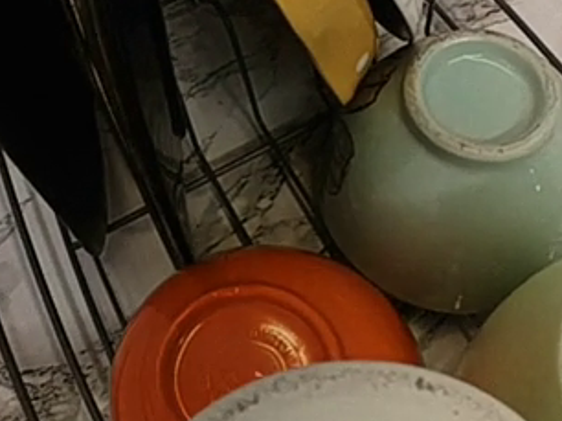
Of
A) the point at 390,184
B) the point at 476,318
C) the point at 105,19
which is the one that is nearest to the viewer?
the point at 105,19

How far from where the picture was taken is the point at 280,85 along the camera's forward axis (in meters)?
0.296

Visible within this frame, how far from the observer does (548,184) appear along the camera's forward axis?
7.74 inches

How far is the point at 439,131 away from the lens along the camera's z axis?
0.629 ft

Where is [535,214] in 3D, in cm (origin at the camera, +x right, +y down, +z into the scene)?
(8.6, 0.2, 19.9)

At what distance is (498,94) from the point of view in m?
0.199

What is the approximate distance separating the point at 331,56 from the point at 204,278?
0.259 feet

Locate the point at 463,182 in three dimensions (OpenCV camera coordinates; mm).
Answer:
(59, -9, 193)

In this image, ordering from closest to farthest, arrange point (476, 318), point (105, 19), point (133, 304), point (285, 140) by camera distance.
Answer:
point (105, 19)
point (476, 318)
point (133, 304)
point (285, 140)

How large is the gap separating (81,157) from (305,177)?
10.2cm

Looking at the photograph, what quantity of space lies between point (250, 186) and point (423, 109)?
10.5 cm

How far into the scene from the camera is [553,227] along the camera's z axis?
0.671 feet

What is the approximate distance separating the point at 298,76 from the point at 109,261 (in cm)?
12.5

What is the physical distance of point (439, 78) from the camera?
0.666ft

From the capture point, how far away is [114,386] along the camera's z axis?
0.634 ft

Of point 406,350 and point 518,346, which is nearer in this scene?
point 518,346

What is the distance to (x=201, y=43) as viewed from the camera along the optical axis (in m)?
0.310

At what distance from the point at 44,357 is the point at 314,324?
14.1 cm

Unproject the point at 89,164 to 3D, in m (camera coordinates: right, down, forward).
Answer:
(-0.073, -0.017, 0.229)

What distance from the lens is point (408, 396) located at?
86 mm

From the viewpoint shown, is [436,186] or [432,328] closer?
[436,186]

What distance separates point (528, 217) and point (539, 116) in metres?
0.034

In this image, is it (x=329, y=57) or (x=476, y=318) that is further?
(x=476, y=318)
